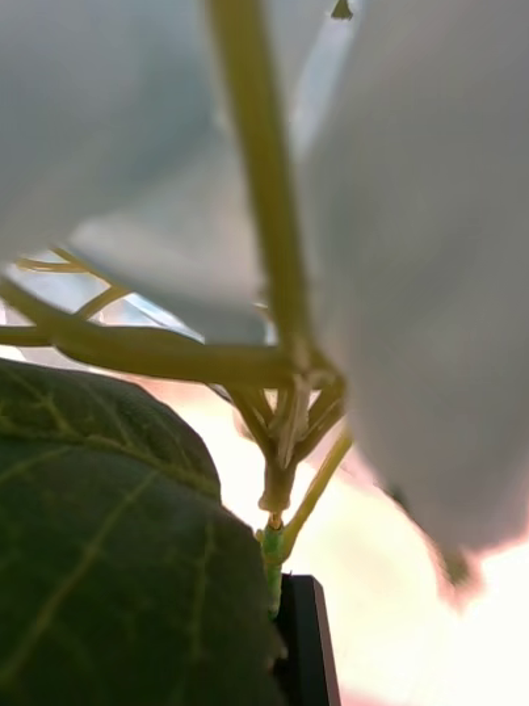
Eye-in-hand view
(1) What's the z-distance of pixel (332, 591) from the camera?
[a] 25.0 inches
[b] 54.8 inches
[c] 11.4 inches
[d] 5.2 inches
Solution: [c] 11.4 inches
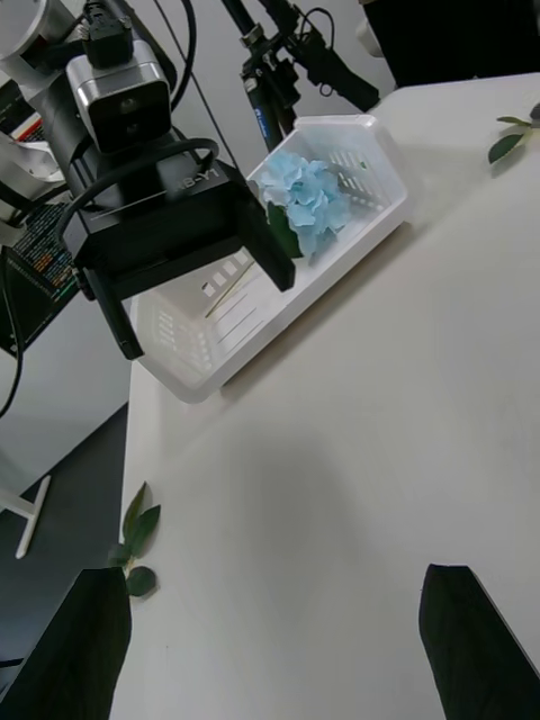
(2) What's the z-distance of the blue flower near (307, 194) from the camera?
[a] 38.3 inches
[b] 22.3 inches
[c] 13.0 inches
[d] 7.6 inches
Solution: [b] 22.3 inches
